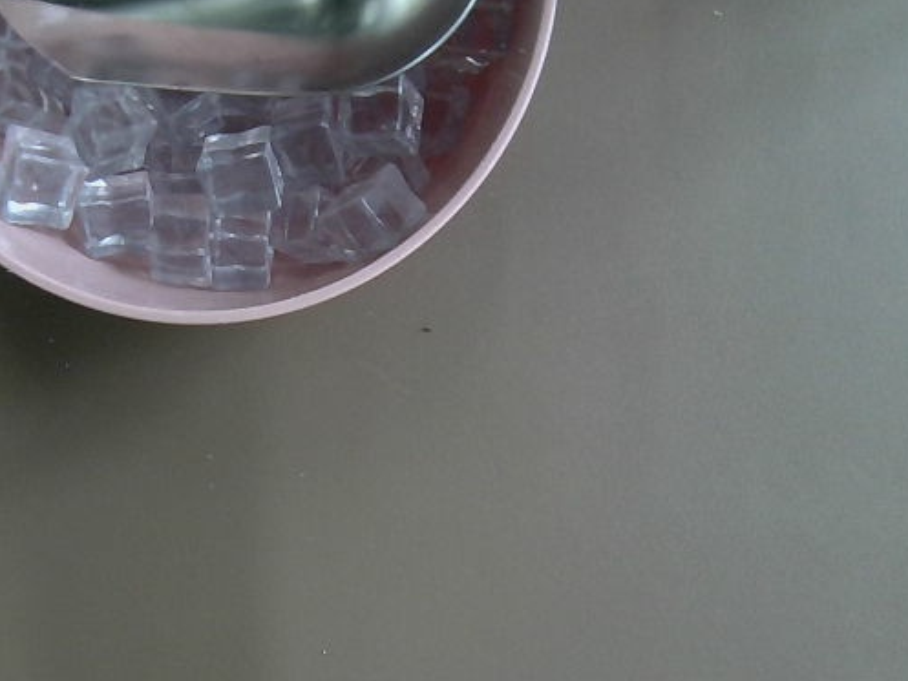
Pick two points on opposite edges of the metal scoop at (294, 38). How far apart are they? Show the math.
Physical size: about 12.8 cm
Opposite edges: (22, 38), (446, 38)
Size in the image = 446 - 22 = 424 px
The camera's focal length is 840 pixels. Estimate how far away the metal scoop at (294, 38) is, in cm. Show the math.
Depth = focal length * physical size / size in the image = 840 * 12.8 / 424 = 25.4 cm
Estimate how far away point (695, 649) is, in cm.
33.1
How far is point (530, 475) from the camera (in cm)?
33.1
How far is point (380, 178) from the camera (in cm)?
26.2
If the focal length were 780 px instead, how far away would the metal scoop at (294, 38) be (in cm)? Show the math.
Depth = focal length * physical size / size in the image = 780 * 12.8 / 424 = 23.5 cm
